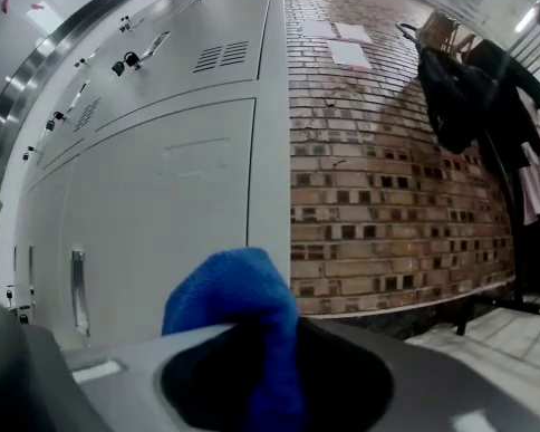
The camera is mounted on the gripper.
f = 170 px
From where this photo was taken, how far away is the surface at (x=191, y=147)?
~14.1 cm.
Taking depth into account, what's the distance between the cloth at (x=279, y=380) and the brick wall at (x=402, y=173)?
~73.1 cm.
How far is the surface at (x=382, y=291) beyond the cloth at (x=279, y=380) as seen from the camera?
~38.8 cm.
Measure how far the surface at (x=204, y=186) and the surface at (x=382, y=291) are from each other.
~61.1 cm.
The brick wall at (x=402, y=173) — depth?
~53.8 cm.
